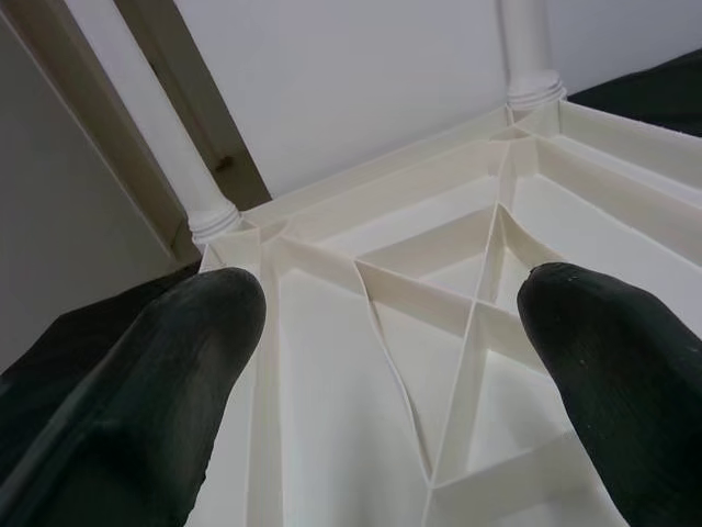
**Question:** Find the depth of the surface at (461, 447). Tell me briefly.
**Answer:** The surface at (461, 447) has a depth from the camera of 166mm.

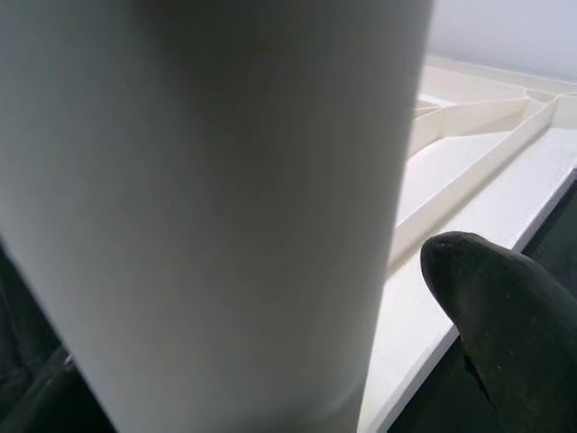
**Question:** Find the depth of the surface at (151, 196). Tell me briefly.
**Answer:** The surface at (151, 196) has a depth from the camera of 67mm.

